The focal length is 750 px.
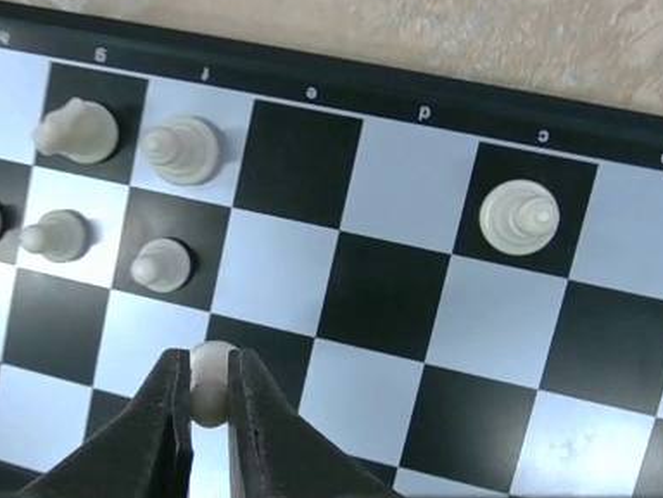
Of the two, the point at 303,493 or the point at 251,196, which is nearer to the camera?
the point at 303,493

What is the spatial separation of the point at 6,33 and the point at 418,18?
12.3cm

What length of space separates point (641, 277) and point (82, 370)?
162mm

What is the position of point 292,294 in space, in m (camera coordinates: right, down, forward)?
(-0.012, 0.013, 0.218)

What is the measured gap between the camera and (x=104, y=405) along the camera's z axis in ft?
0.730

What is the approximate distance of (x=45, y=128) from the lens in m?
0.187

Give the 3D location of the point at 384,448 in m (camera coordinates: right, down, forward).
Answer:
(0.015, 0.058, 0.220)

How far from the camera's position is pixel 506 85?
229mm

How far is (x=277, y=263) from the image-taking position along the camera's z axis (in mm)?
218

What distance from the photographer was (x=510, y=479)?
0.717ft

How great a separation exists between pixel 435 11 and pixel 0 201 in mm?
142

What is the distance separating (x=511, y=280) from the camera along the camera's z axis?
21.5cm

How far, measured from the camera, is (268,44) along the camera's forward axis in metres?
0.231

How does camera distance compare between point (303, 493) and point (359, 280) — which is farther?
point (359, 280)

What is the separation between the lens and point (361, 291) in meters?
0.217

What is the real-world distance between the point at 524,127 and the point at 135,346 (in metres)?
0.127

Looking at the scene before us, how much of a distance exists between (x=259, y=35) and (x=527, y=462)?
0.483 ft

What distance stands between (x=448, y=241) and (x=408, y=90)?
0.140 ft

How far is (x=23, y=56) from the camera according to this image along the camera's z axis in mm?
218

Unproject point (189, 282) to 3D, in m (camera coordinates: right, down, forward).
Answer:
(-0.043, 0.010, 0.219)

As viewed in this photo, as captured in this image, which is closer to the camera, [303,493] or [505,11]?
[303,493]
